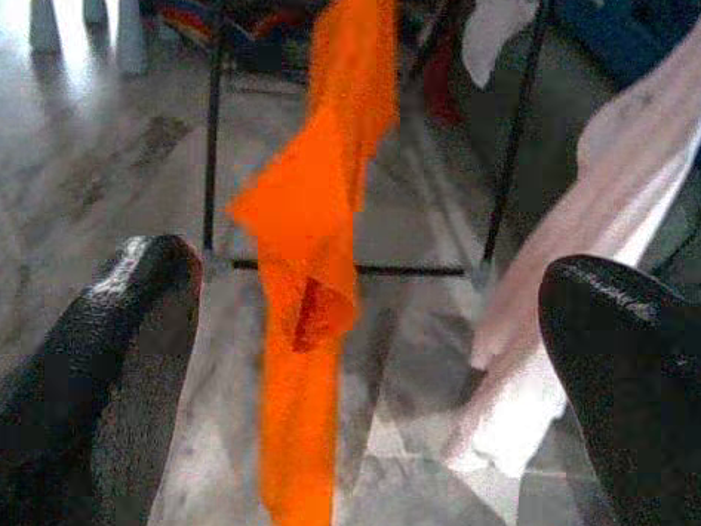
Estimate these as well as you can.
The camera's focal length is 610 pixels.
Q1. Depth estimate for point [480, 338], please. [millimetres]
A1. 822 mm

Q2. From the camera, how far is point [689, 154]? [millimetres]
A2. 561 mm

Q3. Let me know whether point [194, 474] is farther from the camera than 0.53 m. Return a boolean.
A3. true

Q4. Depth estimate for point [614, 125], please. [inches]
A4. 25.9 in

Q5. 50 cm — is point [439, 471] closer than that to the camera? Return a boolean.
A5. false

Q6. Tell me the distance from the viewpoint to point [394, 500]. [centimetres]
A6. 89.5 cm

